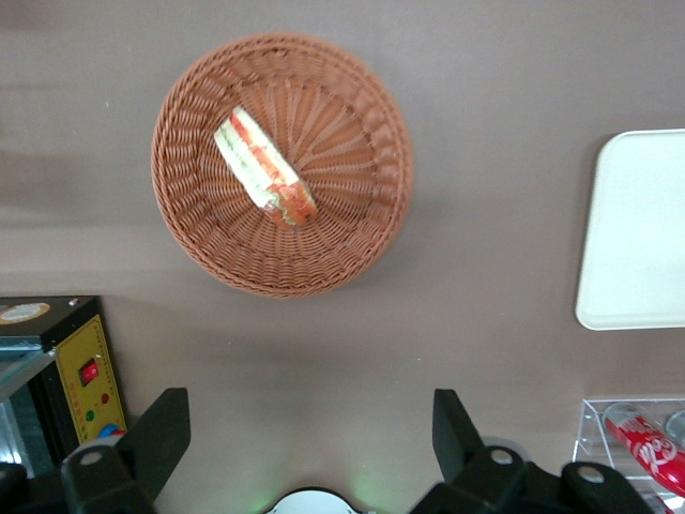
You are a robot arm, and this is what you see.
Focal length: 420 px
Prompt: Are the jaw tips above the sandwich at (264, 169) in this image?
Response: No.

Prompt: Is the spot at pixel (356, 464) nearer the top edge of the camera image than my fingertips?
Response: No.

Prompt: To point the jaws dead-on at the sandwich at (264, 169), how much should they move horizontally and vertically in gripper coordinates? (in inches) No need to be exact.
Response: You'd move 3 in left and 4 in up.

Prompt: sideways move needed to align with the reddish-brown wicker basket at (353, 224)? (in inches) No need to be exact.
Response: I'd say 1 in right.

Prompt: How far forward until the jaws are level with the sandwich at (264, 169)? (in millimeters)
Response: Approximately 271 mm.

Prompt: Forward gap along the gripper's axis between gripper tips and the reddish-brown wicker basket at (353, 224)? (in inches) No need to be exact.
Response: Estimated 15 in.

